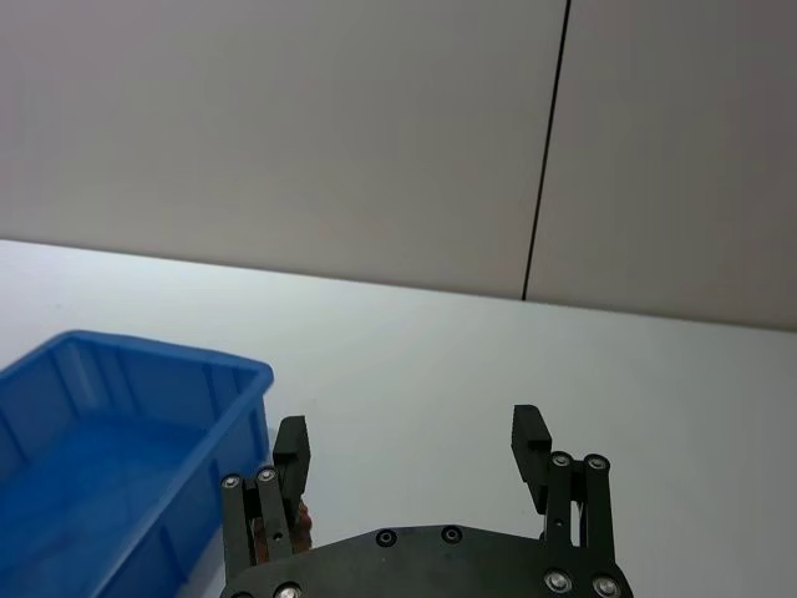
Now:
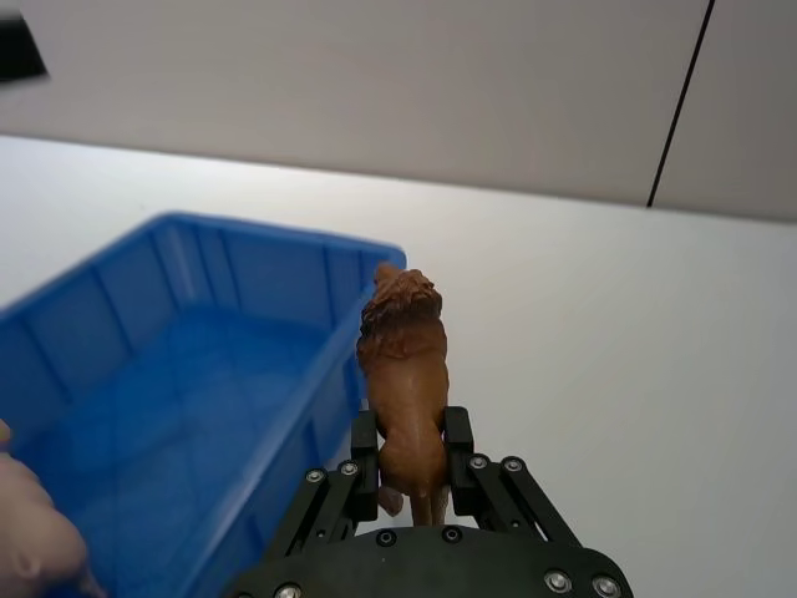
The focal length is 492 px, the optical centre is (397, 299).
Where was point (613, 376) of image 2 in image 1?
[459, 468]
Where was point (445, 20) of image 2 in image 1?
[336, 148]
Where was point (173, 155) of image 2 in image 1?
[97, 252]
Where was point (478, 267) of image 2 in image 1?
[362, 365]
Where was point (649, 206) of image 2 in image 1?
[523, 298]
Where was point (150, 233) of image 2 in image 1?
[49, 352]
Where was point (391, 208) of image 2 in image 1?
[293, 307]
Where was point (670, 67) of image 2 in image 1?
[523, 190]
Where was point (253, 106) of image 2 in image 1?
[172, 211]
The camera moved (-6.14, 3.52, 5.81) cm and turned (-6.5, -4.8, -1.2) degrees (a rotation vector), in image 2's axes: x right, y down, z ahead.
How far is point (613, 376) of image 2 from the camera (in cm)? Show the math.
Same point in image 1: (459, 468)
Lens distortion: small
Corrected for the turn = (459, 468) rotated by (6.5, 4.8, 1.2) degrees = (496, 411)
Parallax in x = 496 − 613 = -117 px
Pixels from centre = 496 − 397 = 99 px
Depth = (focal length × move right − pixels from centre × move ahead) / parallax = (492 × (-6.14) − 99 × 5.81) / (-117) = (-3020.88 − 575.19) / (-117) = -3596.07 / (-117) = 30.7 cm
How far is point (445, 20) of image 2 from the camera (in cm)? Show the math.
Same point in image 1: (336, 148)
Lens distortion: small
Corrected for the turn = (336, 148) rotated by (6.5, 4.8, 1.2) degrees = (380, 85)
Parallax in x = 380 − 445 = -65 px
Pixels from centre = 380 − 397 = -17 px
Depth = (focal length × move right − pixels from centre × move ahead) / parallax = (492 × (-6.14) − (-17) × 5.81) / (-65) = (-3020.88 − (-98.77)) / (-65) = -2922.11 / (-65) = 45.0 cm
